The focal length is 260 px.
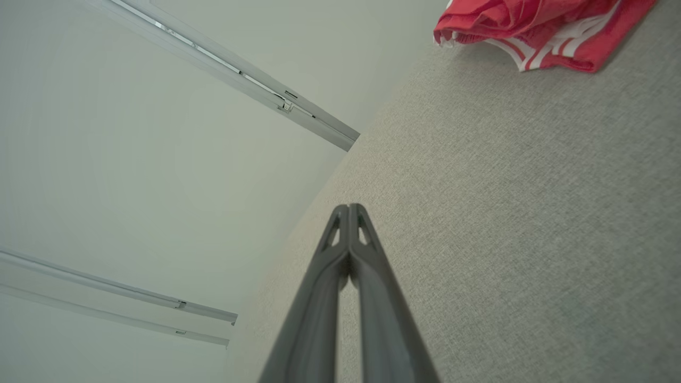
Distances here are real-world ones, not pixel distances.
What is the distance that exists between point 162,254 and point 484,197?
1.169 m

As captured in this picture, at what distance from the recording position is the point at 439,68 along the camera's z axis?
32.8 centimetres

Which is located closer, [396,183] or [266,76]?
[396,183]

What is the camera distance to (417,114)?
1.052ft

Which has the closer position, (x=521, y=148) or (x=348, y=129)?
(x=521, y=148)

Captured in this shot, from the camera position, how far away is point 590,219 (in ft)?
0.451

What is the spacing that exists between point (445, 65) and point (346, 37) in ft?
1.432

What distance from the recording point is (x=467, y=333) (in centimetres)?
16.9

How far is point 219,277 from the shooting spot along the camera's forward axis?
111.3 centimetres

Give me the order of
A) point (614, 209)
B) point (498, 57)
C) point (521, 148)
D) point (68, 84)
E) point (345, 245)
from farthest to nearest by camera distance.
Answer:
point (68, 84)
point (498, 57)
point (521, 148)
point (614, 209)
point (345, 245)

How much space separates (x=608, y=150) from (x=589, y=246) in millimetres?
56

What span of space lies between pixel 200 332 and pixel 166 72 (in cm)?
104.6

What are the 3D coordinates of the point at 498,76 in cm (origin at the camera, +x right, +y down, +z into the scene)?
(14.3, -10.3, 23.2)

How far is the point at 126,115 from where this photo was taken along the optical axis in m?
0.714

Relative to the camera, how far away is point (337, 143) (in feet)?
2.688

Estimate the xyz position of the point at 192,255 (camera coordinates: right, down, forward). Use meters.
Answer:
(-0.578, 0.257, 1.030)

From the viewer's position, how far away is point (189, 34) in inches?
24.95

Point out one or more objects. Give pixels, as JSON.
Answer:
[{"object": "garment", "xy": [537, 26]}]
